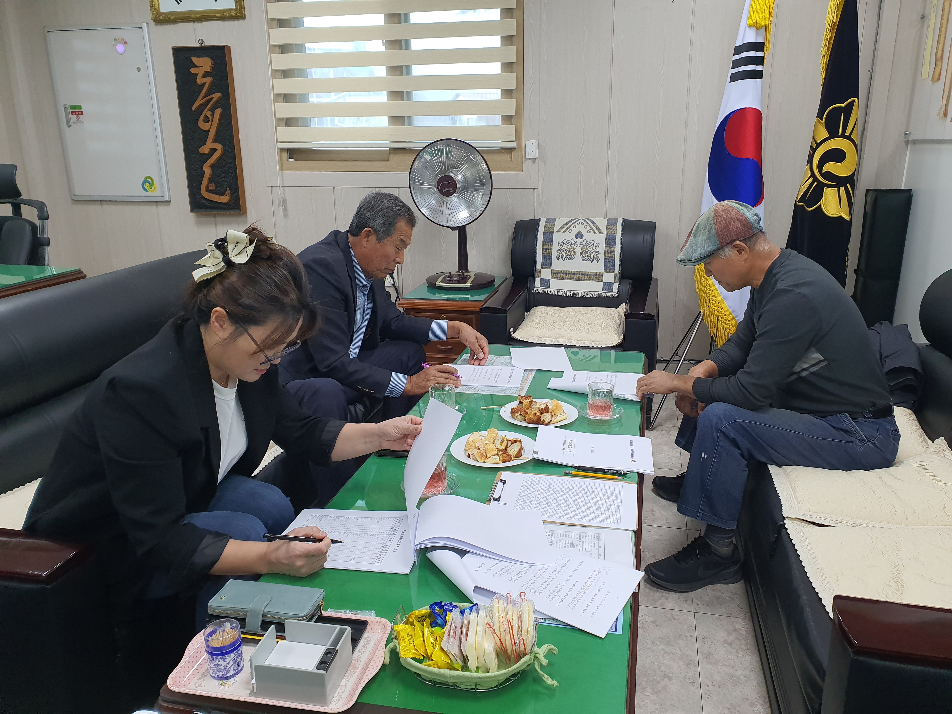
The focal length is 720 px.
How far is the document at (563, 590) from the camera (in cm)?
127.6
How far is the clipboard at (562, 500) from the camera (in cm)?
157.3
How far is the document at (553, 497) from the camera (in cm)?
157.3
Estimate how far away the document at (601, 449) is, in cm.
181.4
